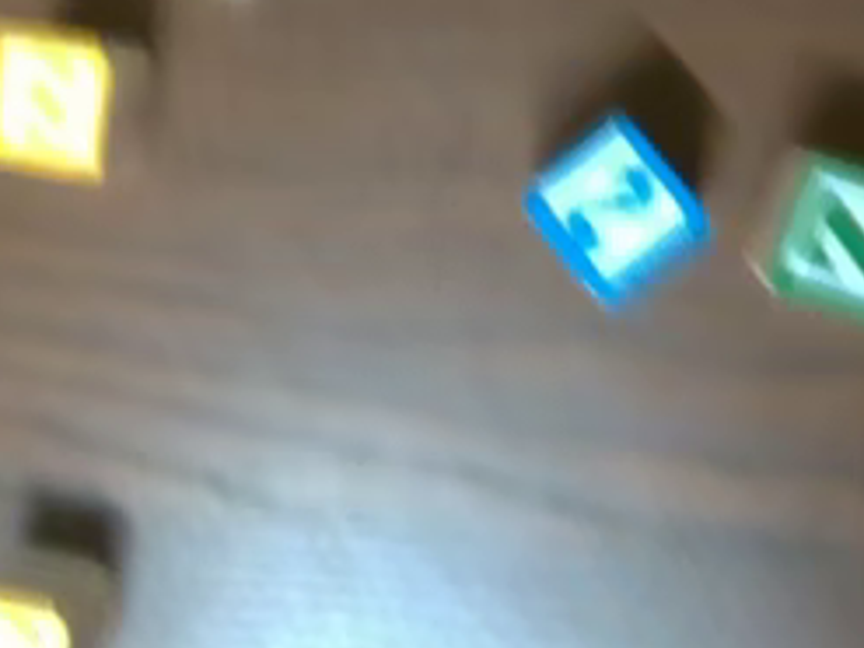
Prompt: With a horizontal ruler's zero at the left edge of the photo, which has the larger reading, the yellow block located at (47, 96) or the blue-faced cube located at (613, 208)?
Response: the blue-faced cube

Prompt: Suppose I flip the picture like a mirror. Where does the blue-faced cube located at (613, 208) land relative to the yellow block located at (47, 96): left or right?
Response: left

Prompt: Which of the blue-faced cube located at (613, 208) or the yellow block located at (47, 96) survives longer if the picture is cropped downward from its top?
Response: the blue-faced cube

